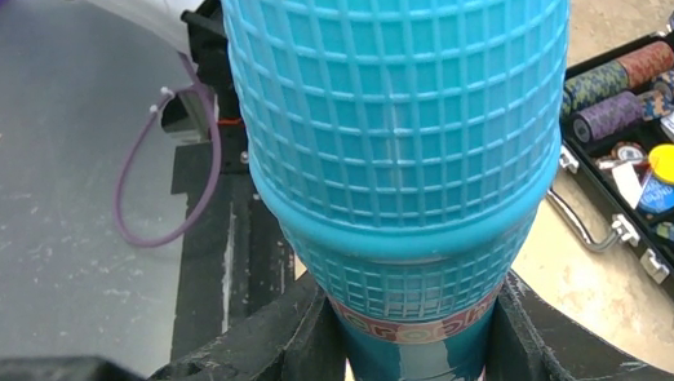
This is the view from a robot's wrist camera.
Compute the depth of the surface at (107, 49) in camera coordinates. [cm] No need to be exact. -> About 77 cm
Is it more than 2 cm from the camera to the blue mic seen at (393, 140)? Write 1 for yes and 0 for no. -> 1
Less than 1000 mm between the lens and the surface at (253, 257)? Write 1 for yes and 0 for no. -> 1
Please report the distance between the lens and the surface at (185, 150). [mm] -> About 657 mm
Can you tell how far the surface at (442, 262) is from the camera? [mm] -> About 71 mm
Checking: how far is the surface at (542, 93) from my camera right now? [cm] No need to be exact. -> About 6 cm
